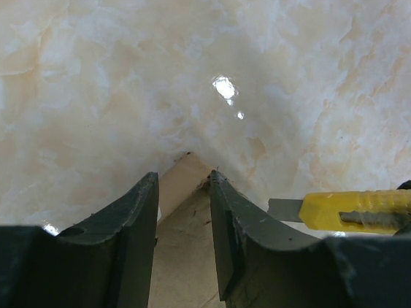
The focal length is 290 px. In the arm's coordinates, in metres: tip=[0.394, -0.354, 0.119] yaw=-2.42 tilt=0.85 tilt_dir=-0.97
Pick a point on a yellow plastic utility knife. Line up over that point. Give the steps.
Yellow plastic utility knife: at (356, 210)
Going straight down, the gripper lands at: (169, 161)
Offset right in the image ~ 0.069 m
Offset up in the image ~ -0.009 m
Image right, in the arm's axes = (cos(yaw), sin(yaw)) = (cos(-2.42), sin(-2.42)) = (-0.751, -0.661)
Image up, in the arm's axes = (-sin(yaw), cos(yaw)) = (0.661, -0.751)
Move = offset right * image right + offset up * image up = 0.069 * (-0.751, -0.661) + (-0.009) * (0.661, -0.751) = (-0.058, -0.039) m
Goal = tip + move = (0.394, -0.354) + (-0.058, -0.039) = (0.336, -0.393) m
Distance to move = sqrt((-0.058)**2 + (-0.039)**2) = 0.070 m
Lined up before the move (within 0.02 m)? 0.070 >= 0.02, so no
